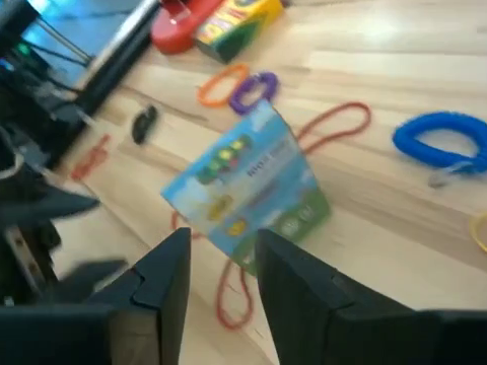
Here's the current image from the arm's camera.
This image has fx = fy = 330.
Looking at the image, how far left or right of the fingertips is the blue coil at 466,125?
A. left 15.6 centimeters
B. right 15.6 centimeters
B.
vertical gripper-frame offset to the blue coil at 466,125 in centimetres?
up 1.9 centimeters
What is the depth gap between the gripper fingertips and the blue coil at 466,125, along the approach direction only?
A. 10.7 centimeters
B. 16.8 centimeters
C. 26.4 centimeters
A.
